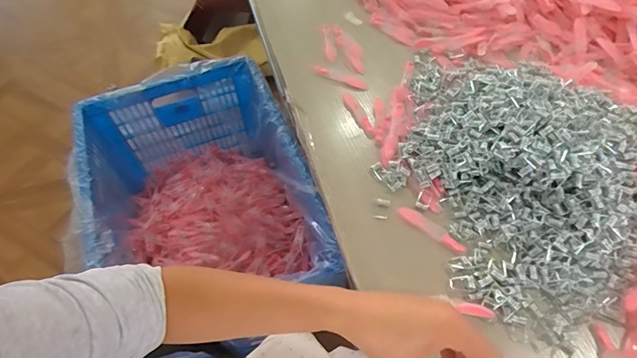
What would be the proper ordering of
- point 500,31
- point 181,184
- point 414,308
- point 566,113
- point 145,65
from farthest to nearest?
1. point 145,65
2. point 181,184
3. point 500,31
4. point 566,113
5. point 414,308

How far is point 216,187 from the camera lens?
1.09 metres

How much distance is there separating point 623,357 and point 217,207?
868 mm

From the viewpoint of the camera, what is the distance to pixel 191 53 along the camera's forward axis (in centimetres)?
151.8

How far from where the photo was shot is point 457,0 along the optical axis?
623 millimetres

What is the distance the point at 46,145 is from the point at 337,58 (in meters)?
1.37

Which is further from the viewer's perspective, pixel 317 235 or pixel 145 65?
pixel 145 65

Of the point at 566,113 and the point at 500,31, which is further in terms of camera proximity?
the point at 500,31

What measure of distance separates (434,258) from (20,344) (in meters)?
0.35

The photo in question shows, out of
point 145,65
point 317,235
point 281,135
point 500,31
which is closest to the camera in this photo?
point 500,31

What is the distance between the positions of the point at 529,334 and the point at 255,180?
85.5 cm

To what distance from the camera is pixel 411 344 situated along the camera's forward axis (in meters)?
0.29

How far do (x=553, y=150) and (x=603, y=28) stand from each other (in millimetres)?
318

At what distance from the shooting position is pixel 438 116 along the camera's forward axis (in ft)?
1.59

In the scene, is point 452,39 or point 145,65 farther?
point 145,65

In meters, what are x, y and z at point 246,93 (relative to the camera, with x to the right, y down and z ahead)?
(-0.217, -0.257, 1.198)

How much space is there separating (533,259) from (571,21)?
1.315ft

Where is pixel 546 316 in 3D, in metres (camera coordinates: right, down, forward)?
(0.213, 0.128, 0.373)

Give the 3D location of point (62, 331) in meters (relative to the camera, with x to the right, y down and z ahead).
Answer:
(-0.168, 0.100, 0.262)

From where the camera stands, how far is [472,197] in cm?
44.3

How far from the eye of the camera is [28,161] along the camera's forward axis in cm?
144.5

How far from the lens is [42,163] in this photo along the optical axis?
1429 mm

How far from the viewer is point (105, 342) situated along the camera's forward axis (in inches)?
11.24
